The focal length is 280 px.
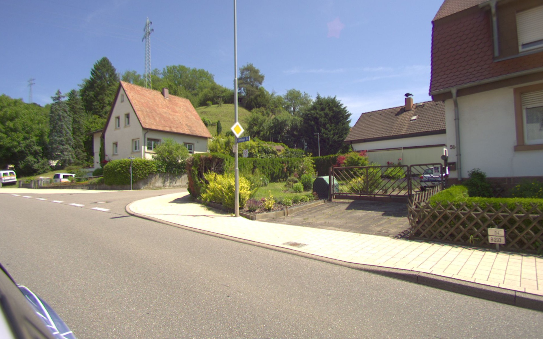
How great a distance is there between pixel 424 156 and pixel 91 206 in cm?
2305

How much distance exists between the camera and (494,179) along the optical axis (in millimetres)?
8434

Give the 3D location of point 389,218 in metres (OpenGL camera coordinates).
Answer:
(3.50, -1.40, -8.11)

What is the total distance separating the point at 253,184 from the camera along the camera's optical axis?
10556 millimetres

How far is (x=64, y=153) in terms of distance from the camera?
4550cm

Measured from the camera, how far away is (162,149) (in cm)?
2717

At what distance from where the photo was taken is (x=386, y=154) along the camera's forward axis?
80.5ft

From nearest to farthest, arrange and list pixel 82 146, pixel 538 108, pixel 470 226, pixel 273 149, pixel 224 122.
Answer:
pixel 470 226 < pixel 538 108 < pixel 273 149 < pixel 82 146 < pixel 224 122

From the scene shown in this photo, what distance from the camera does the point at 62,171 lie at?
45.5m

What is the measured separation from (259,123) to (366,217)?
4223 cm

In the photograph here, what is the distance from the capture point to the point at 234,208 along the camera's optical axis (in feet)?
33.1

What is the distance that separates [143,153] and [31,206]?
1418 cm

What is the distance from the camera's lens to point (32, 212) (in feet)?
38.0

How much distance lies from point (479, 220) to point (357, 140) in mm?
24451

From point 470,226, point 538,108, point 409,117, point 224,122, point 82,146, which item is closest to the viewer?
point 470,226

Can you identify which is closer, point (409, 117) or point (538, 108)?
point (538, 108)

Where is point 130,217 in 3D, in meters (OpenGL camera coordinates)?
(-4.82, -1.68, -9.91)

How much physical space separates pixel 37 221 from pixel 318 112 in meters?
36.8

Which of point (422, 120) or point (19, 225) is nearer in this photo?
point (19, 225)

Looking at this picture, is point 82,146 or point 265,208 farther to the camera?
point 82,146

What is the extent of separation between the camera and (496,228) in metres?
4.84

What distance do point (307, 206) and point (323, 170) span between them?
54.4 ft

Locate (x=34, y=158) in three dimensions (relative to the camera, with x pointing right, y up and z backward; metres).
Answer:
(-36.47, 1.55, -44.31)
